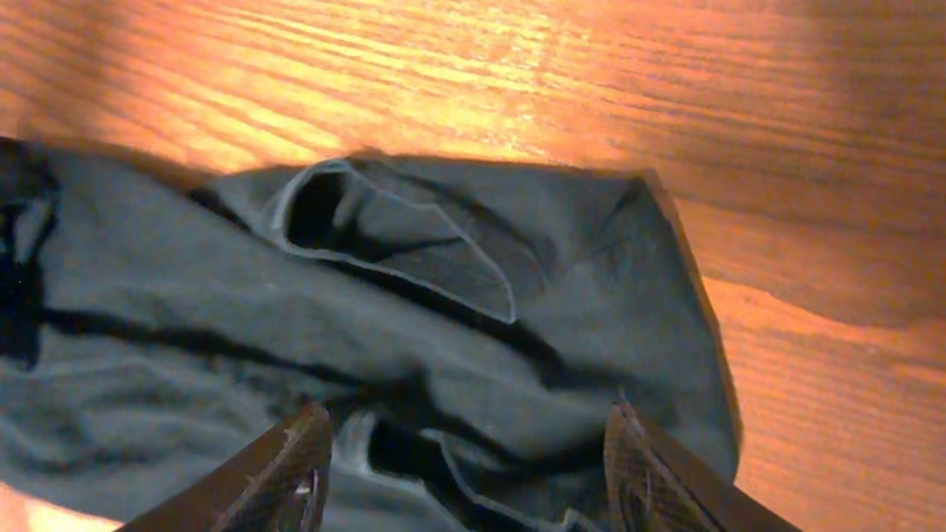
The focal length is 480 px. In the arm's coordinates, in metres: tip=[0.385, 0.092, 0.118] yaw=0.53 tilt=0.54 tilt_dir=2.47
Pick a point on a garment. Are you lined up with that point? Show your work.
Garment: at (448, 296)
Where the gripper would land: (526, 364)
Gap right in the image ≈ -0.034 m
Gap up in the image ≈ 0.029 m
Image right, in the arm's axes = (cos(yaw), sin(yaw)) = (cos(0.53), sin(0.53)) = (0.863, 0.506)
Image up, in the arm's axes = (-sin(yaw), cos(yaw)) = (-0.506, 0.863)
Move = gap right × image right + gap up × image up = -0.034 × (0.863, 0.506) + 0.029 × (-0.506, 0.863) = (-0.044, 0.008) m
Target = tip + move = (0.385, 0.092) + (-0.044, 0.008) = (0.341, 0.100) m
Length of the move = √((-0.044)² + 0.008²) = 0.045 m
Lined up (within 0.02 m)? 0.045 ≥ 0.02, so no
